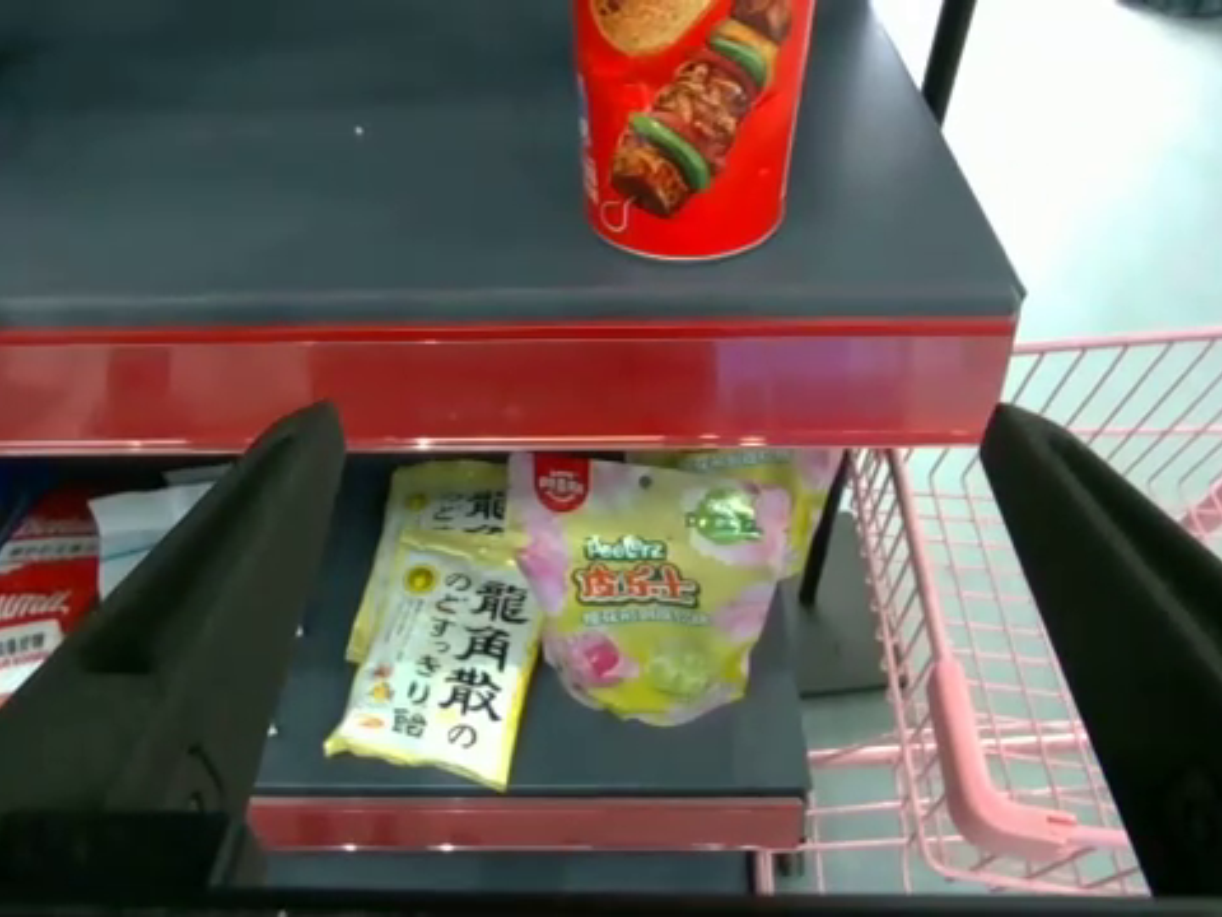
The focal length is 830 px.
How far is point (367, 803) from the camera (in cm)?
57.8
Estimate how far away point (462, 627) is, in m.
0.632
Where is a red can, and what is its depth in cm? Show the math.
Location: (691, 126)
Edge pixels: (586, 129), (793, 129)
Span in the image = 793 - 586 = 207 px
Actual span ≈ 5.9 cm
Depth = focal length · actual span / span in the image = 830 · 5.9 / 207 = 23.7 cm
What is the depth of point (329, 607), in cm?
66.9
